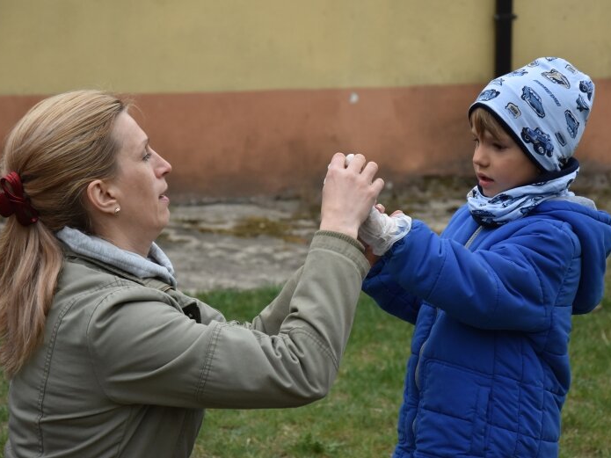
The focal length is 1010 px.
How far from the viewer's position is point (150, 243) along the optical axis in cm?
240

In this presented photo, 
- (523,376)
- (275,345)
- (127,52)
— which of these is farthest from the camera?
(127,52)

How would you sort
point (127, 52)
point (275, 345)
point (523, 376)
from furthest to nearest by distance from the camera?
point (127, 52) > point (523, 376) > point (275, 345)

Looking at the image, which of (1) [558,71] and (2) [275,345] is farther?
(1) [558,71]

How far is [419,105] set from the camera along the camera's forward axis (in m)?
10.2

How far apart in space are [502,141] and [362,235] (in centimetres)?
55

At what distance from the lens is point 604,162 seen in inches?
406

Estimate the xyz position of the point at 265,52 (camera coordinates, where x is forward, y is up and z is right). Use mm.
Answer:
(9919, 1733, -388)

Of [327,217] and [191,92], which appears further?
[191,92]

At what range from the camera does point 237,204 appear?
9977 mm

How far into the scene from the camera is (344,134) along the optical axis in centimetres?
1006

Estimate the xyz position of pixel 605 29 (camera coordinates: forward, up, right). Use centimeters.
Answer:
(1023, 203, 304)

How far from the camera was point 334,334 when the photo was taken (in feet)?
7.00

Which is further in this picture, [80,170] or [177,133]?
[177,133]

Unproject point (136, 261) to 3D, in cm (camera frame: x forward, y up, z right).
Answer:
(227, -7, -38)

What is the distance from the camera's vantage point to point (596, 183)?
10225 millimetres

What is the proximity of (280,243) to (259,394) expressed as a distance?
654cm

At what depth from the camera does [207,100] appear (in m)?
9.89

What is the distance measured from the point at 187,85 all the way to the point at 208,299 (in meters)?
3.70

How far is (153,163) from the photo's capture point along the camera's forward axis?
236 centimetres

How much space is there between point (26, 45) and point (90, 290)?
795cm

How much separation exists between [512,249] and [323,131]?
24.9 ft

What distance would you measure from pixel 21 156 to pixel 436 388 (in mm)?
1198
